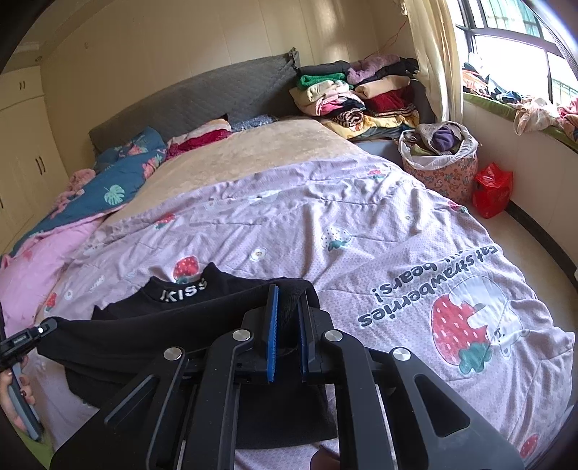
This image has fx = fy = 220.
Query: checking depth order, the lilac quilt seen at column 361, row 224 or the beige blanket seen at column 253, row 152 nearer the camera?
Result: The lilac quilt, by the look of it.
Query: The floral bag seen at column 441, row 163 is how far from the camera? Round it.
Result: About 99cm from the camera.
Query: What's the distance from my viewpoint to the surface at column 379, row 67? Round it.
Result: It's about 120cm away.
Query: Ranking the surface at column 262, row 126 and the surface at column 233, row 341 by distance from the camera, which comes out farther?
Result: The surface at column 262, row 126 is the farther one.
